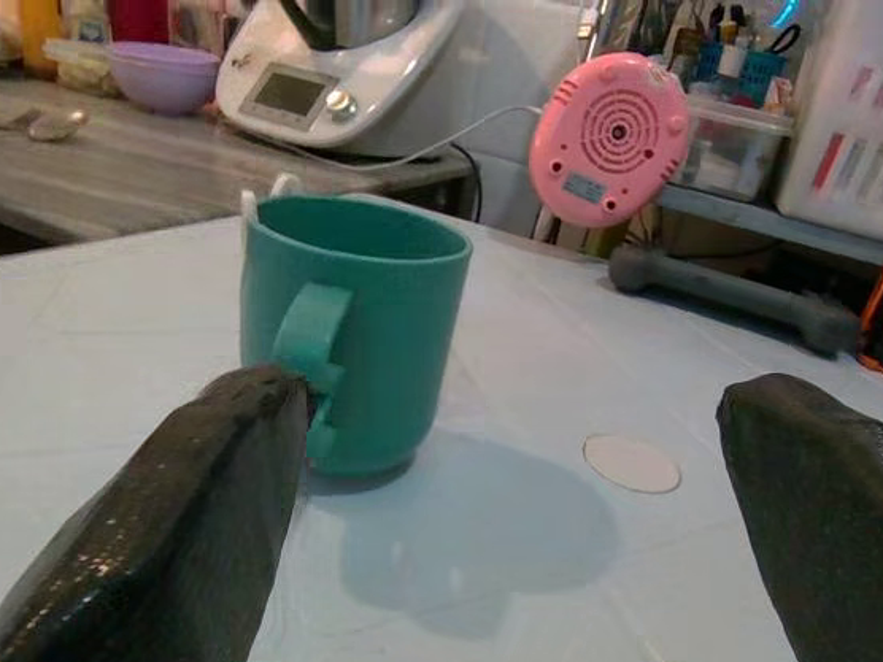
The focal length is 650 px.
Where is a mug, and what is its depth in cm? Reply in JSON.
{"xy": [351, 281], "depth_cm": 19.8}
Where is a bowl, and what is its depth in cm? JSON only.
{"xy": [164, 78], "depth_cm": 84.8}
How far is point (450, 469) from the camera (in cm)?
27.6
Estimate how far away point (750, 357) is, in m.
0.475
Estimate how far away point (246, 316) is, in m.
0.220
